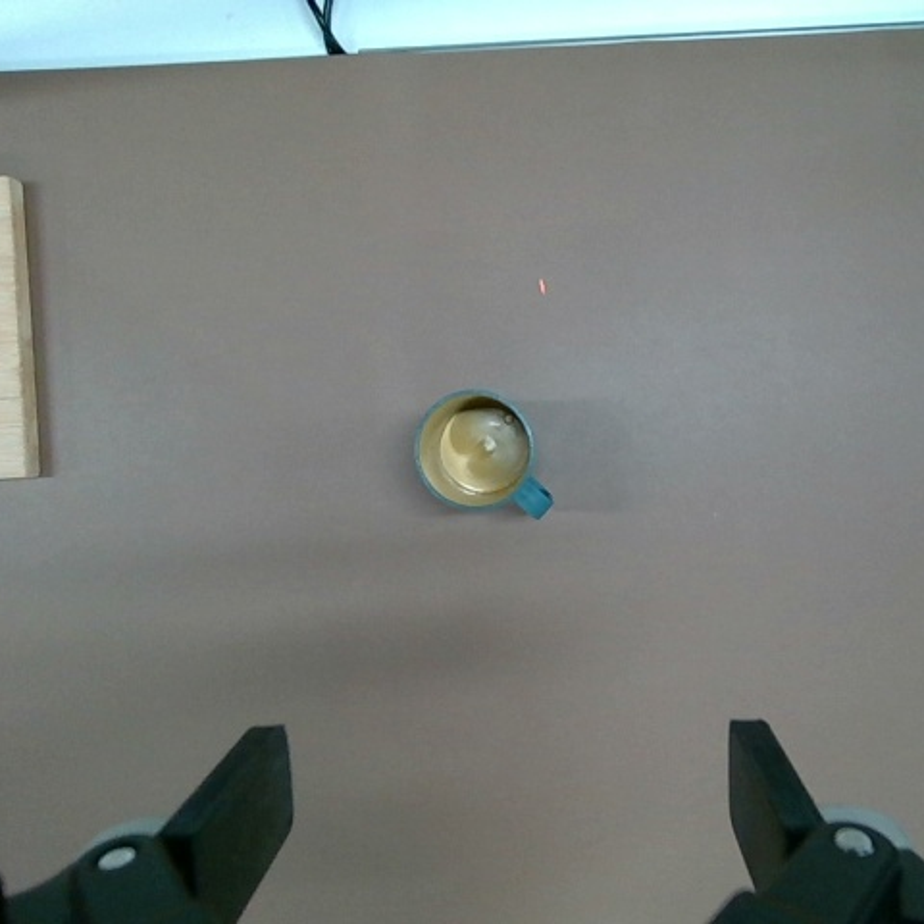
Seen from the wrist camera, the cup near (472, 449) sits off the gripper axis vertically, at 21 millimeters up.
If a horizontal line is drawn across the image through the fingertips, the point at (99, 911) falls below it.
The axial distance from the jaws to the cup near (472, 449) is 444 millimeters.
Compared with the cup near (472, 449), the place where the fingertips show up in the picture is lower.
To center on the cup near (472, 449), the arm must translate left.
